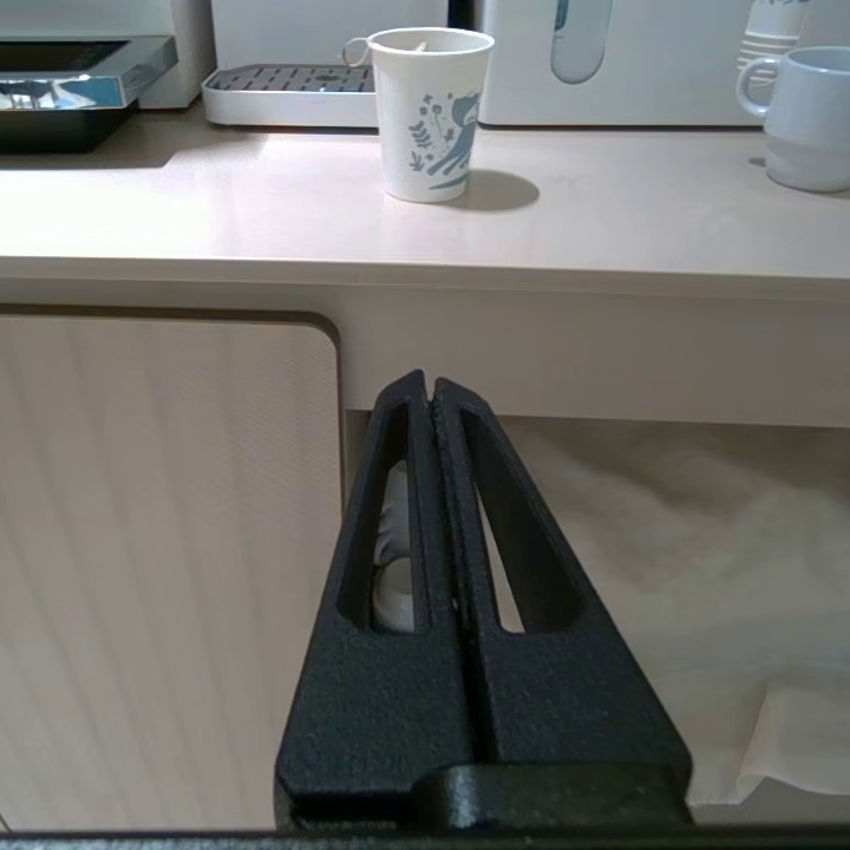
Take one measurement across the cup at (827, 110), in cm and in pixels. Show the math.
Real size ≈ 9.5 cm
Edge pixels: (827, 46), (827, 191)
Size in the image = 191 - 46 = 145 px
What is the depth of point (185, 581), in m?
0.583
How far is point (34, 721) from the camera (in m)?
0.727
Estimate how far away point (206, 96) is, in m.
0.597
